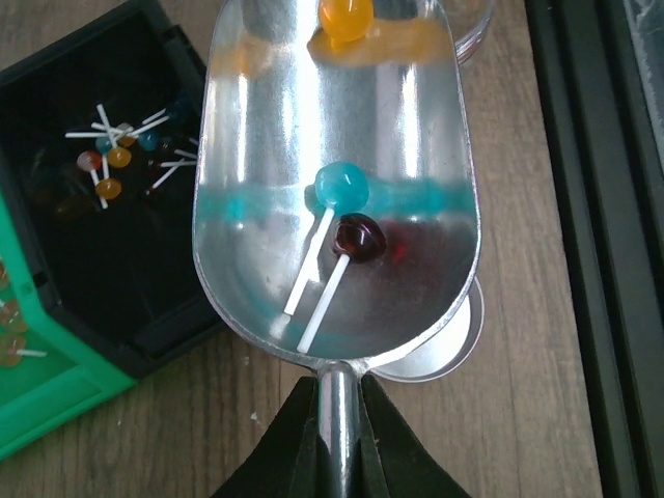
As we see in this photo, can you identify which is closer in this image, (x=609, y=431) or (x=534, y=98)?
(x=609, y=431)

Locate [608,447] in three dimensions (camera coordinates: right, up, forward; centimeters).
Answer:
(15.2, -10.9, 22.4)

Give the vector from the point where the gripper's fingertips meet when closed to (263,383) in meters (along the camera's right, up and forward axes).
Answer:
(-0.046, -0.046, 0.156)

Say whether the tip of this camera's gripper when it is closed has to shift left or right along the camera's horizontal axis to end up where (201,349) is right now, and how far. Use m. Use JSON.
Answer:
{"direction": "left", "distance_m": 0.087}

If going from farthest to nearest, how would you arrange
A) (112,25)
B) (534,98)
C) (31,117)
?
(534,98) → (31,117) → (112,25)

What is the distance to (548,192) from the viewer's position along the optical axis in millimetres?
256

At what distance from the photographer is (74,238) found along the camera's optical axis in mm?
272

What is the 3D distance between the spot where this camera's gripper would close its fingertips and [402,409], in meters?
0.160

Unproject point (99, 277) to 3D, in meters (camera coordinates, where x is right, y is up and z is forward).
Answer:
(-0.160, -0.017, 0.272)

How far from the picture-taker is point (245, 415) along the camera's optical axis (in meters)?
0.249

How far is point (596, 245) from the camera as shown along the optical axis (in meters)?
0.246

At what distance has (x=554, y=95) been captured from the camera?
26.7 centimetres

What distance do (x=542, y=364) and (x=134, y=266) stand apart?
266mm

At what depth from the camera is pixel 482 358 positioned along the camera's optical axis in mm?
240

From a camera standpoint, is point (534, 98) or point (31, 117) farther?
point (534, 98)

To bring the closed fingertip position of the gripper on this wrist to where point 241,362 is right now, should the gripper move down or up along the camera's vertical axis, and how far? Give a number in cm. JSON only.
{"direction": "down", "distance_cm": 3.5}

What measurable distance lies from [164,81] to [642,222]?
323 millimetres

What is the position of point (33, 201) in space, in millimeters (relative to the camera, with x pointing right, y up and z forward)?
(-170, 29, 225)

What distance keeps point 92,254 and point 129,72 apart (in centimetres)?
12.3

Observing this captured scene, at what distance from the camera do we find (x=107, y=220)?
281 millimetres

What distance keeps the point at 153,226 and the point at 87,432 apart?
138mm

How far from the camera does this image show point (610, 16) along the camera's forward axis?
272mm

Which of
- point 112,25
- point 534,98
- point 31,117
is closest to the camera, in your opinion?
point 112,25

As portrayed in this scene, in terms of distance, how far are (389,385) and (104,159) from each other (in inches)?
9.74

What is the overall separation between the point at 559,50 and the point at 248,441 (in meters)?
0.328

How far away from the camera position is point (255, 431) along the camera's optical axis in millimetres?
246
